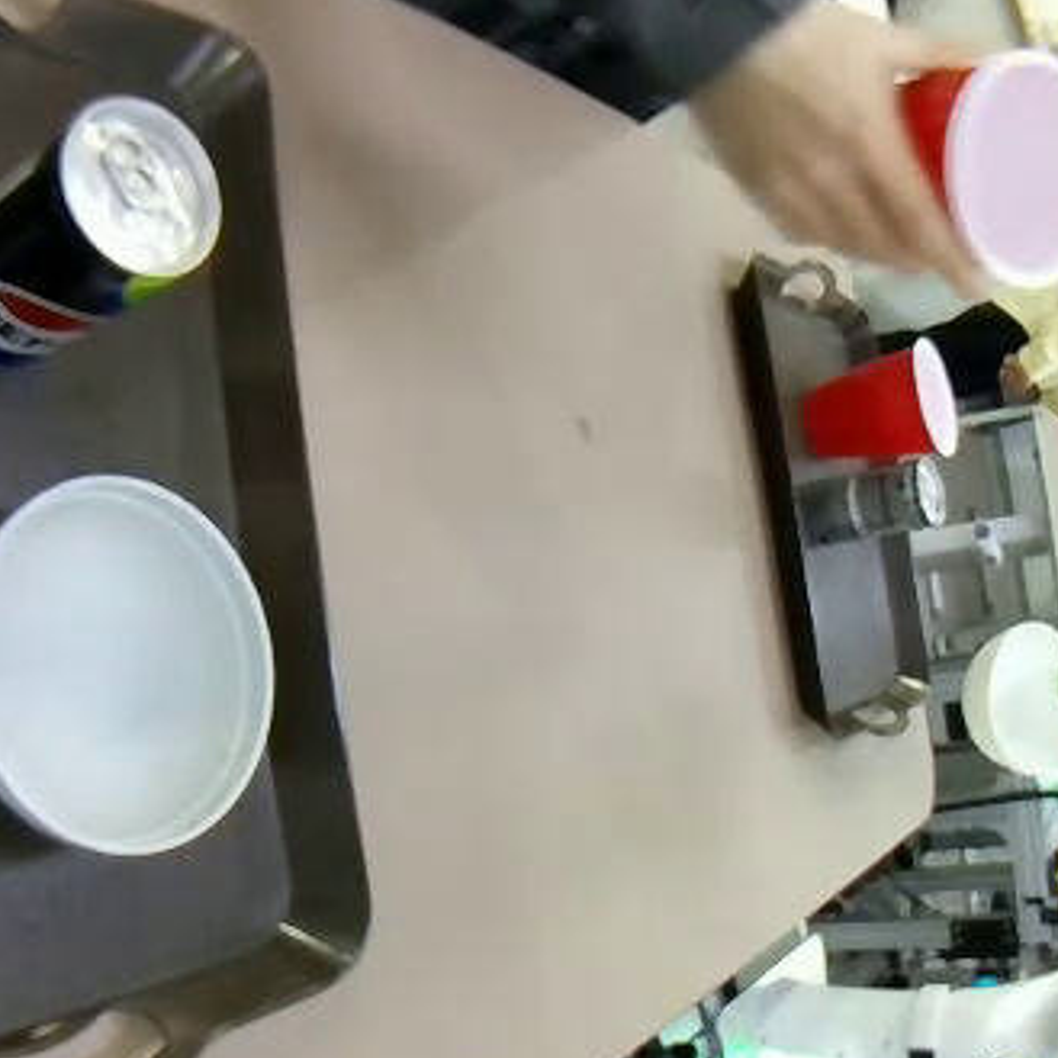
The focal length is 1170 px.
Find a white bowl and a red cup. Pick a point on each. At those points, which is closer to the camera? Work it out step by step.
White bowl: pixel (107, 641), depth ≈ 37.3 cm
Red cup: pixel (885, 410), depth ≈ 94.6 cm
Compare the depths: 37.3 < 94.6
Closer to the camera: white bowl
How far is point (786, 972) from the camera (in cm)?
113.6
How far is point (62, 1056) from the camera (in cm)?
37.1
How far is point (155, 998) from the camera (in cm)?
40.0
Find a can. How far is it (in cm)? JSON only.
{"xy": [101, 223], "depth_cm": 26.7}
